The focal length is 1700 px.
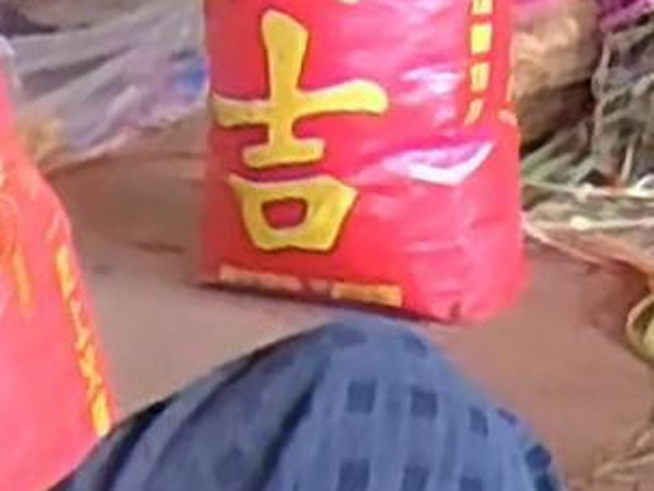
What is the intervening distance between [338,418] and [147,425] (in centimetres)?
5.1

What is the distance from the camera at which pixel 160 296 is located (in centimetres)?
150.4

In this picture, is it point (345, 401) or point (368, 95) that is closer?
point (345, 401)

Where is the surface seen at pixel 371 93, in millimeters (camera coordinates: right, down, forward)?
(35, -119, 1340)

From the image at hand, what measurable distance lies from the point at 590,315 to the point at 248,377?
38.39 inches

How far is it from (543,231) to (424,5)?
0.982ft

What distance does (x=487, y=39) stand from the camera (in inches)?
53.90

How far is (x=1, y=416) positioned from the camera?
76.2 centimetres

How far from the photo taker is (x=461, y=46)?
4.472 feet

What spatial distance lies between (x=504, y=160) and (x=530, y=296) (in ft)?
0.38

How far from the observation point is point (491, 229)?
1424mm

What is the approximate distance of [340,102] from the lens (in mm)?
1338

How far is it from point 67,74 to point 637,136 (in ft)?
2.22

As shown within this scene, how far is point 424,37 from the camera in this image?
1.34m

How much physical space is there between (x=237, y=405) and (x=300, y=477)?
27 millimetres

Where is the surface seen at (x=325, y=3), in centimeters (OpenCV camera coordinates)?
(-0.1, -18.6, 131.8)

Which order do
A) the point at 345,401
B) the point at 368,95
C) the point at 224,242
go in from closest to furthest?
the point at 345,401 < the point at 368,95 < the point at 224,242

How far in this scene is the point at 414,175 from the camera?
1379 mm

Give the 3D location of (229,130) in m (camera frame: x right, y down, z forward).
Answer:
(-0.079, -0.093, 1.380)

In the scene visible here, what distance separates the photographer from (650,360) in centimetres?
132.0

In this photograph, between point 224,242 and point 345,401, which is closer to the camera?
point 345,401

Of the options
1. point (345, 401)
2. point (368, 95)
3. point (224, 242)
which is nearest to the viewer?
point (345, 401)
